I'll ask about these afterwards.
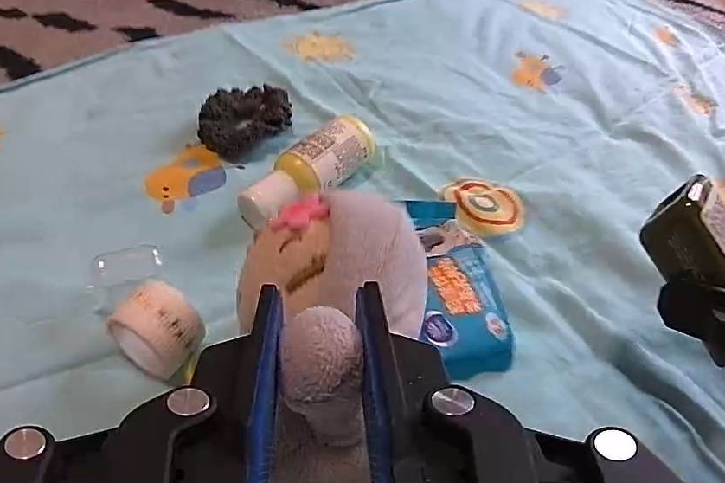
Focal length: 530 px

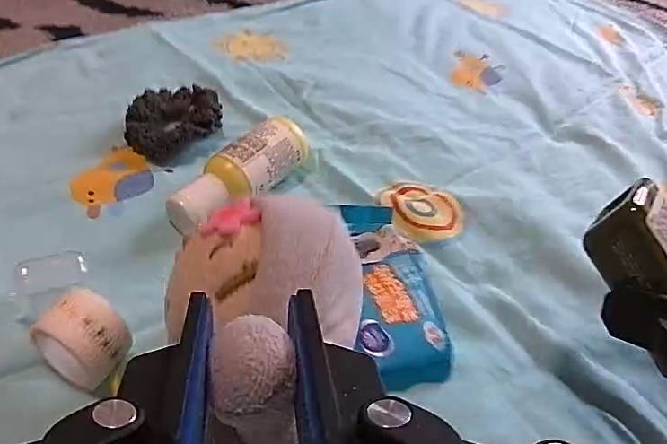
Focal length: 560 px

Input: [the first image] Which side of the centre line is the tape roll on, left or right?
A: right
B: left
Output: B: left
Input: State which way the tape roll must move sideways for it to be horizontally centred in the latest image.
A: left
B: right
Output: B: right
